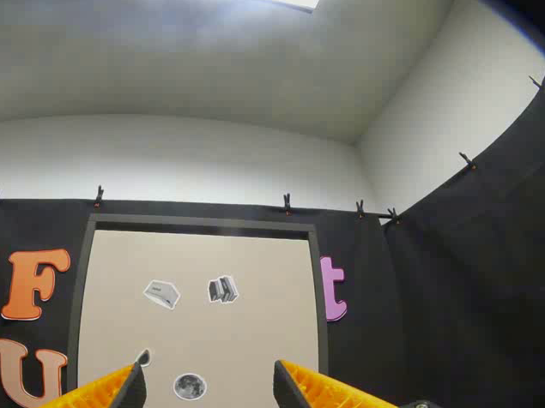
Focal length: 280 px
The distance from the camera to the spot at (x=439, y=243) comes out to 0.88 m.
distance from the spot at (x=159, y=98) to the spot at (x=439, y=243) is roughly 1.73 m
The depth offset of the spot at (x=257, y=125) relative to the spot at (x=159, y=98) is 0.35 m.
For the spot at (x=334, y=204) versus the spot at (x=395, y=305), closer to the camera is the spot at (x=395, y=305).
The depth of the spot at (x=67, y=133) is 1.40 m.
The distance from the camera to the spot at (x=227, y=98) is 1.68 m.
